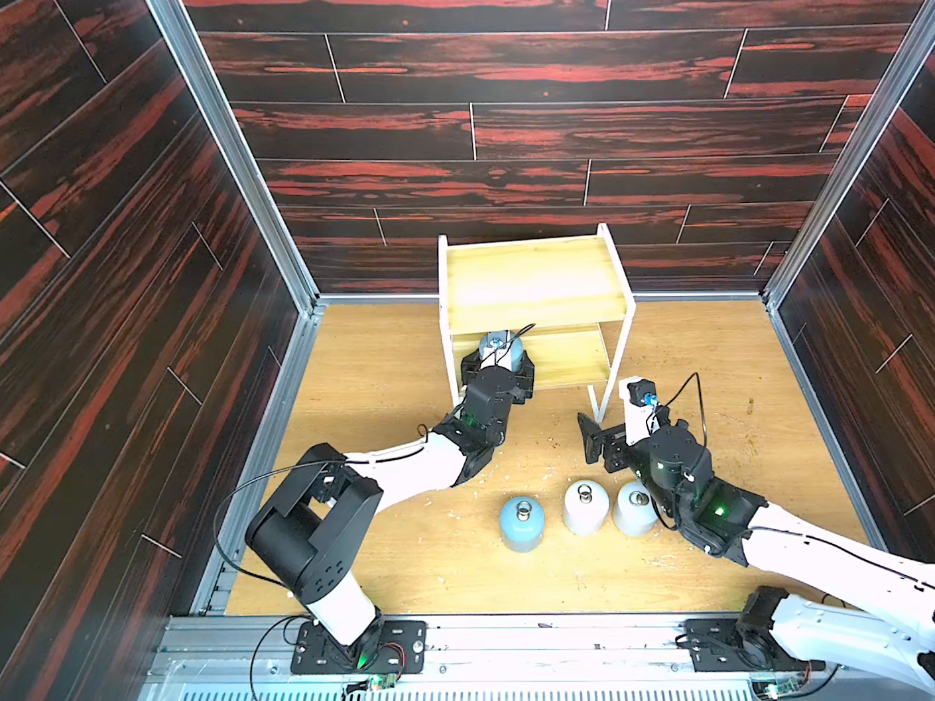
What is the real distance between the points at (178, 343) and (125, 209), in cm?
21.9
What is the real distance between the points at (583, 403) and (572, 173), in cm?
47.6
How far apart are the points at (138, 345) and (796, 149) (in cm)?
118.6
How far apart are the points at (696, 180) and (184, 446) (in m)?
1.07
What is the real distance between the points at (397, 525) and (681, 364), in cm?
69.2
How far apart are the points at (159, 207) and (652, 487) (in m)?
0.85
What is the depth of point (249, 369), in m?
1.00
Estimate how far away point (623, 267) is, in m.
0.78
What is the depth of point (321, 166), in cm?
97.4
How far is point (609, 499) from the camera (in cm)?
82.7
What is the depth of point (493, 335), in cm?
75.0
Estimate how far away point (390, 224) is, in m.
1.08
